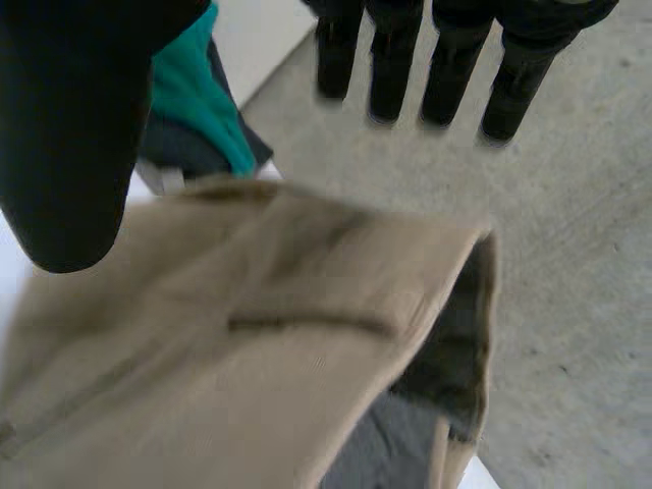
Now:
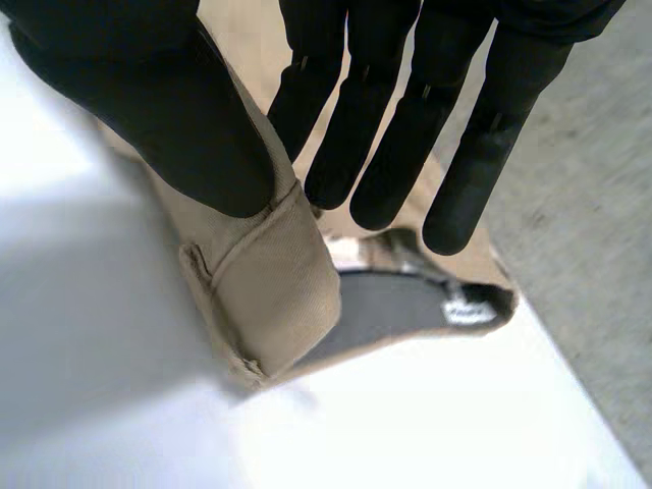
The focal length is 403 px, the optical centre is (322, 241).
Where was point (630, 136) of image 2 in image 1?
[621, 377]
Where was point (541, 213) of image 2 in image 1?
[546, 452]
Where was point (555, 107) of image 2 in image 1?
[542, 340]
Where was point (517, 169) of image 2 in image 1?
[512, 400]
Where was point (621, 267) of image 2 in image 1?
out of view
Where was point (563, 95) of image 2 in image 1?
[549, 329]
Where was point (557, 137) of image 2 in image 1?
[549, 370]
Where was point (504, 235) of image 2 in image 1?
[509, 472]
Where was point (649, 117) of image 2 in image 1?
[635, 361]
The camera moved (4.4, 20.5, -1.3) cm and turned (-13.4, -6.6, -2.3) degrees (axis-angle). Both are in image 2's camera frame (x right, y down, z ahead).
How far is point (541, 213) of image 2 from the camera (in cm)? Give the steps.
In image 1: (546, 452)
Lens distortion: small
Corrected for the turn = (546, 452) rotated by (13.4, 6.6, 2.3) degrees = (579, 362)
Shift in y = 362 - 213 = 149 px
Pixels from centre = 362 - 241 = 121 px
Depth = (focal length * move down - pixels from centre * move ahead) / shift = (403 * 20.5 - 121 * (-1.3)) / 149 = (8261.5 - (-157.3)) / 149 = 8418.8 / 149 = 56.5 cm
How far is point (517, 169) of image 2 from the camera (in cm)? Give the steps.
In image 1: (512, 400)
Lens distortion: small
Corrected for the turn = (512, 400) rotated by (13.4, 6.6, 2.3) degrees = (553, 313)
Shift in y = 313 - 169 = 144 px
Pixels from centre = 313 - 241 = 72 px
Depth = (focal length * move down - pixels from centre * move ahead) / shift = (403 * 20.5 - 72 * (-1.3)) / 144 = (8261.5 - (-93.6)) / 144 = 8355.1 / 144 = 58.0 cm
